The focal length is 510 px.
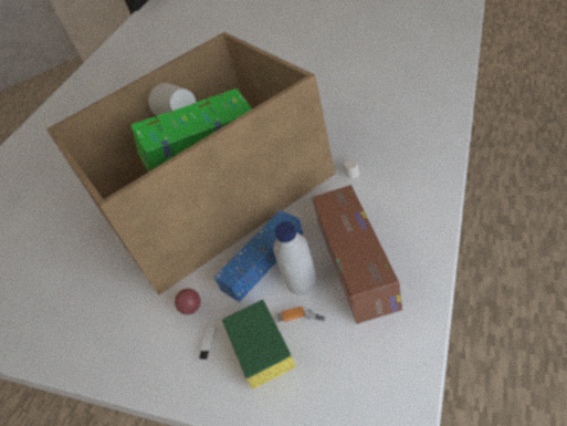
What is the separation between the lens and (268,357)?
2.317ft

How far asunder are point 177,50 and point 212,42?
572mm

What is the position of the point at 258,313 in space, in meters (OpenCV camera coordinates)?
(-0.038, 0.149, 0.761)

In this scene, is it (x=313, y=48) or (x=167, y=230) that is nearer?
(x=167, y=230)

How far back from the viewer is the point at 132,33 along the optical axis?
5.655 ft

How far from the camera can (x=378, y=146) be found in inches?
40.31

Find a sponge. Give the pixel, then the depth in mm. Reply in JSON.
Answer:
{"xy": [258, 344], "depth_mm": 724}

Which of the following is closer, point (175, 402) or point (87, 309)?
point (175, 402)

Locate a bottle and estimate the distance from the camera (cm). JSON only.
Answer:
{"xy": [294, 259], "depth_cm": 75.3}

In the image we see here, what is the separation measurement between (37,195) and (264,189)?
604 millimetres

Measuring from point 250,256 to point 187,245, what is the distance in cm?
11.0

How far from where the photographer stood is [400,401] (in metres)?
0.666

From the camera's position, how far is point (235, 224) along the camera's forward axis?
903mm

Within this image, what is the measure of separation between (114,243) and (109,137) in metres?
0.209

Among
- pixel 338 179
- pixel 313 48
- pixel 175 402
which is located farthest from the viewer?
pixel 313 48

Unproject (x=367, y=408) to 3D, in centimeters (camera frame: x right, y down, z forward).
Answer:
(10.7, 25.1, 66.8)

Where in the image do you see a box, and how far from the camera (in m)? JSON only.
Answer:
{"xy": [357, 256], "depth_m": 0.755}

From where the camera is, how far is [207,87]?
1071 mm

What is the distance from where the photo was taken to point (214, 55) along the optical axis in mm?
1045

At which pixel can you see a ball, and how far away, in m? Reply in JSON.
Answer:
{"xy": [187, 301], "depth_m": 0.806}

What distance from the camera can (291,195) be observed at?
0.951 m
